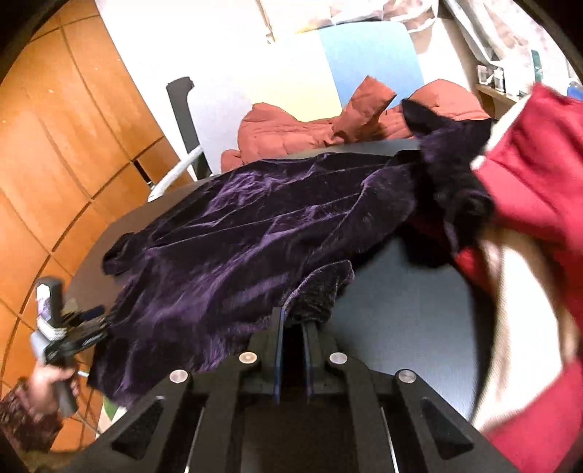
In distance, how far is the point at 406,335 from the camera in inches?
6.33

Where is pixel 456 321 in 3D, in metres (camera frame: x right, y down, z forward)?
(0.141, 0.057, 0.148)

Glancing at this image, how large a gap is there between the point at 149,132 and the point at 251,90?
0.928 m

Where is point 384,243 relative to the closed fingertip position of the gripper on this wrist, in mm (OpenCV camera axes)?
(101, -49, 103)

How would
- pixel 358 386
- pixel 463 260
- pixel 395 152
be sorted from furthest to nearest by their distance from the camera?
pixel 395 152 → pixel 463 260 → pixel 358 386

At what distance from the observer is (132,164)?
1107 mm

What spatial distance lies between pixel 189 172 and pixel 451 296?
184.6 cm

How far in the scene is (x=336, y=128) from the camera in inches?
16.56

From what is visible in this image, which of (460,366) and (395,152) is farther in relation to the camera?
(395,152)

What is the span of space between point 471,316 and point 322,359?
0.527 ft

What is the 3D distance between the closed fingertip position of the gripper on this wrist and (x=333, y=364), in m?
0.059

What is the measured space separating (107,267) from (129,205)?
96.5cm

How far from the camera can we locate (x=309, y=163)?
1.218 ft

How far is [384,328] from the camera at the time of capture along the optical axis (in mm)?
173

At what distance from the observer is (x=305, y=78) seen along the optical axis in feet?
2.358

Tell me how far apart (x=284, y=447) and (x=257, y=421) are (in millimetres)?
35

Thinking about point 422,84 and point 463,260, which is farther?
point 422,84

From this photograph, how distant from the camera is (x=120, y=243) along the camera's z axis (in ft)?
1.527

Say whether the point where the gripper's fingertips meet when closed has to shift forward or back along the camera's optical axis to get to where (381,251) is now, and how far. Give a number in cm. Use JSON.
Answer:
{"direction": "forward", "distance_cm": 9.7}

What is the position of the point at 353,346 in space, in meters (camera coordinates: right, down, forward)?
(0.053, 0.077, 0.173)

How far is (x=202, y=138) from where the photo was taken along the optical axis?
3.407 feet

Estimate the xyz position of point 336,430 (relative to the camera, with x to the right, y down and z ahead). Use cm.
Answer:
(3.5, 13.4, 12.9)

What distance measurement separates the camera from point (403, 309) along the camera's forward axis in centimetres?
17.7

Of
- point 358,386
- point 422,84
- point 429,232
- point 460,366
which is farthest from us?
point 422,84

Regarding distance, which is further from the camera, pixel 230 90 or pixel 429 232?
pixel 230 90

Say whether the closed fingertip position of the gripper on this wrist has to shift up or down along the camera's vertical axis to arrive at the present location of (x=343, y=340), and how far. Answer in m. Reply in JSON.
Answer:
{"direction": "down", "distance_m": 0.037}

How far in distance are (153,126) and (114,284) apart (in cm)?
143.3
